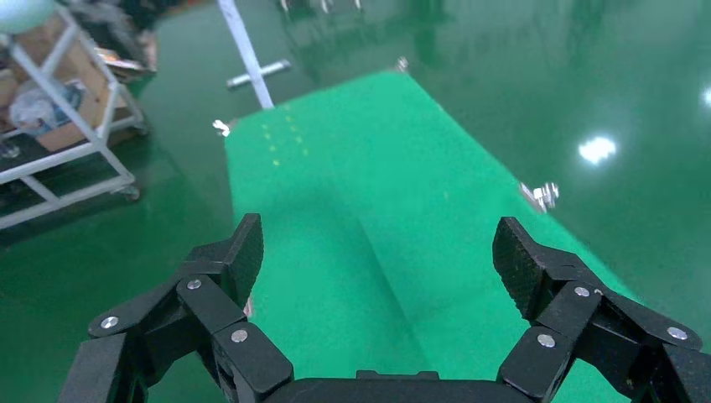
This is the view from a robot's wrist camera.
Can you estimate how far the spot at pixel (x=59, y=63) is from the spot at pixel (x=443, y=32)? (in m)
2.46 metres
How much more depth does the spot at pixel (x=59, y=63) have than the spot at pixel (x=249, y=190)? (in m)
0.94 metres
Could you check which is nearer to the camera, the spot at pixel (x=283, y=132) or the spot at pixel (x=443, y=32)?
The spot at pixel (x=283, y=132)
Estimate, in the real 3D scene, the distance from the spot at pixel (x=283, y=132) to the spot at pixel (x=339, y=258). (in m)
0.53 metres
